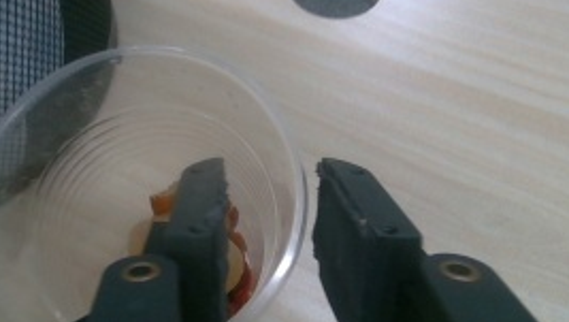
Query: When you look at this photo, can you tell me which of the two, the spot at pixel (533, 126) or the spot at pixel (440, 263), is positioned farther away from the camera that took it?
Result: the spot at pixel (533, 126)
Query: When you look at this photo, can you tell me which of the two, the spot at pixel (386, 131) or the spot at pixel (192, 252), is positioned farther away from the camera that took it?
Result: the spot at pixel (386, 131)
Query: When you look at this photo, can you tell me which of the two, the spot at pixel (544, 86) or the spot at pixel (380, 320), is positioned farther away from the camera that took it?
Result: the spot at pixel (544, 86)
Query: So how far is the spot at pixel (557, 220) from the spot at pixel (192, 252)?
Result: 17.1 cm
Query: At what distance from the camera does the spot at pixel (557, 220) appear?
Result: 19.5 cm
Query: What is the distance between the spot at pixel (440, 263) and the spot at pixel (386, 131), measured point to point?
Result: 13.9 cm
Query: Give an estimate of the distance between the spot at pixel (380, 320) and the spot at pixel (544, 86).
Result: 18.5 cm
